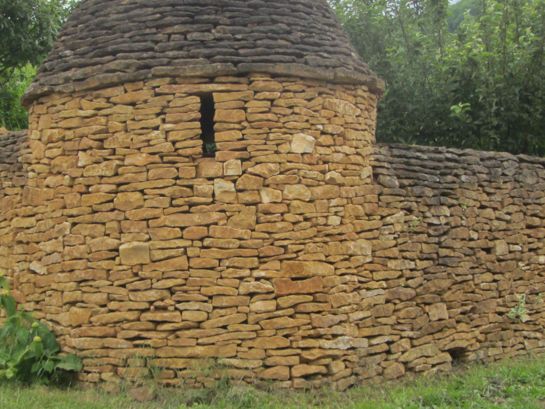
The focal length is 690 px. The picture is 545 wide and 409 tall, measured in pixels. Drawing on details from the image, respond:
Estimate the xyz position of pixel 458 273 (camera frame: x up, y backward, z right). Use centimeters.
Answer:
(-81, -821, 217)

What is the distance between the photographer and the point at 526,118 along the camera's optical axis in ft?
38.9

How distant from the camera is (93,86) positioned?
22.0 ft

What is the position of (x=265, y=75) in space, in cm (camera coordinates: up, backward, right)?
(126, -667, -7)

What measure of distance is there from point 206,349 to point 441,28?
8.56 meters

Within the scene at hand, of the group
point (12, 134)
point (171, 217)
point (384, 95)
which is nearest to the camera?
point (171, 217)

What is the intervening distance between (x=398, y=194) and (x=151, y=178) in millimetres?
2772

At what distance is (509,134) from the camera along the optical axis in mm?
12022

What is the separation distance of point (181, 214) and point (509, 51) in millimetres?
7850

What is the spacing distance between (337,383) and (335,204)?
1745 mm

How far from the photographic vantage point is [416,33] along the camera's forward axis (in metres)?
12.5

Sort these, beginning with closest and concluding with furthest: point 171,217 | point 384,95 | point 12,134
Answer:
point 171,217, point 12,134, point 384,95

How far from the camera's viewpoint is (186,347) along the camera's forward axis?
6.43 metres

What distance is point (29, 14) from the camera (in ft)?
41.8

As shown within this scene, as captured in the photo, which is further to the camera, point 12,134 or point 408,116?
point 408,116

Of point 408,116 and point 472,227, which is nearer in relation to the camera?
point 472,227

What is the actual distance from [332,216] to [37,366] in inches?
129

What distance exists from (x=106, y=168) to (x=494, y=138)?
24.3 feet

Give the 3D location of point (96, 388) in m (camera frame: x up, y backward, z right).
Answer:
(-1.77, -6.53, -1.69)

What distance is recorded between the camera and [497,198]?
880cm

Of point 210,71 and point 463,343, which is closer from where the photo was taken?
point 210,71

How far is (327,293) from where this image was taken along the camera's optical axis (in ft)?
22.1

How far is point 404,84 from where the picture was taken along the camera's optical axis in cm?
1192
